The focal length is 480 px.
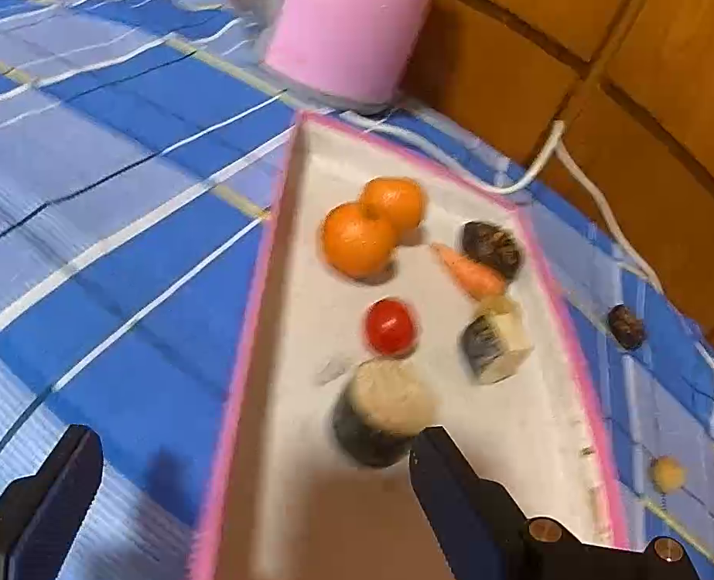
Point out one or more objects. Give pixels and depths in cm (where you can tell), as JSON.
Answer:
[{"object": "tomato", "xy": [390, 325], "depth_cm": 21.1}, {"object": "long pink-rimmed tray", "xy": [514, 458], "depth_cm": 22.1}, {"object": "small yellow fruit", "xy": [666, 472]}, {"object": "dark round fruit", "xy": [490, 244], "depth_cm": 31.2}, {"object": "blue checked cloth", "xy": [11, 225], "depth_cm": 17.6}]

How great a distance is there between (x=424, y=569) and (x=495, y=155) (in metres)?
0.472

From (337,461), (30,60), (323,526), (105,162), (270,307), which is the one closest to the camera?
(323,526)

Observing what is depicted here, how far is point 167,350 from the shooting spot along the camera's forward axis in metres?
0.174

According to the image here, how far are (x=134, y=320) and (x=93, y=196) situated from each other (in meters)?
0.086

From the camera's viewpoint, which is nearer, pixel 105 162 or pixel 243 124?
pixel 105 162

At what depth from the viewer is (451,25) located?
1.649ft

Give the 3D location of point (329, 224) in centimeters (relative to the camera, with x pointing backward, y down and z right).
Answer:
(-23.7, -3.3, -1.4)

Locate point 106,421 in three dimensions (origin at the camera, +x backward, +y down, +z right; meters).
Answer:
(-0.143, 0.046, -0.085)

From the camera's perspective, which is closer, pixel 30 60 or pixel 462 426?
pixel 462 426

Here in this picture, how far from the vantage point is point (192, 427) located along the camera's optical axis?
15.8 cm

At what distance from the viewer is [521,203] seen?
0.475 metres

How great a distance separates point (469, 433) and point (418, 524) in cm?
5.9

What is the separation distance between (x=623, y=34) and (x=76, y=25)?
1.980 ft

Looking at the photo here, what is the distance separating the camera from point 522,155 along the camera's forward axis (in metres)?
0.561

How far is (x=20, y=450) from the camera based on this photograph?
12.4cm

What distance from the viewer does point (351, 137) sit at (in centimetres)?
32.7

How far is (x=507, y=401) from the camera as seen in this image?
24.6 centimetres
